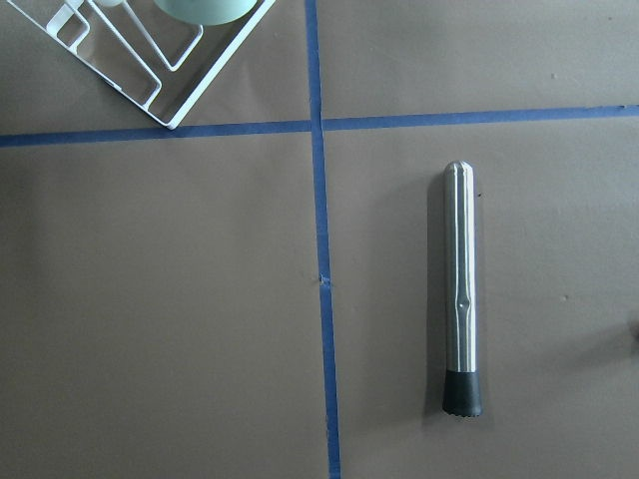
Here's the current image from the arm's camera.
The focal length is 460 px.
What's the z-distance of the spot at pixel x=440, y=51 from the camera, in centimetres? Leave out the unit.
39.9
What is the distance between the camera and the spot at pixel x=103, y=139, in centimetres? Leave out the unit.
39.2
Let me know the depth of the spot at pixel x=283, y=85. (in centimetres) Leave out the unit.
39.6
From the spot at pixel x=283, y=85, how far is the spot at pixel x=577, y=344, in centimetres? Leave out the unit.
33.7
